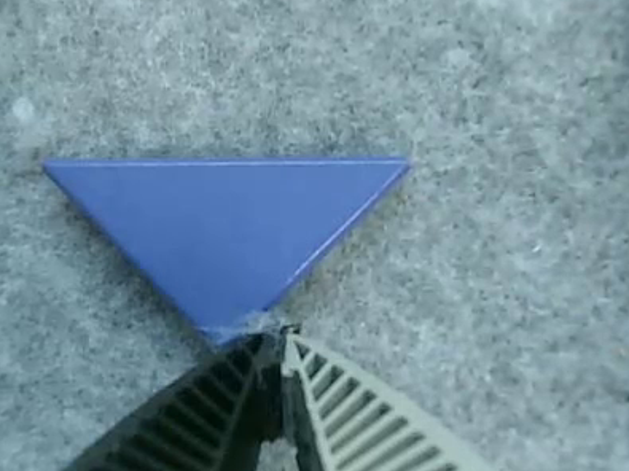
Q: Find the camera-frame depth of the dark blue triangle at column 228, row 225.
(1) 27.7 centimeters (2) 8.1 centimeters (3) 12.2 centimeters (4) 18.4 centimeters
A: 3
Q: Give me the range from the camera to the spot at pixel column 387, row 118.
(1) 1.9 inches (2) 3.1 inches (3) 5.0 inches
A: 3
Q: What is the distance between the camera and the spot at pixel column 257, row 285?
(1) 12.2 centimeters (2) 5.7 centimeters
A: 1
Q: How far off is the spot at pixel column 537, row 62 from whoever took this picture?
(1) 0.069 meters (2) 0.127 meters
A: 2
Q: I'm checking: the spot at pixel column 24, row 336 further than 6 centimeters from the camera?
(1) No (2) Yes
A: 2
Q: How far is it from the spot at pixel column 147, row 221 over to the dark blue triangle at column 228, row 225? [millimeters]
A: 14 millimeters
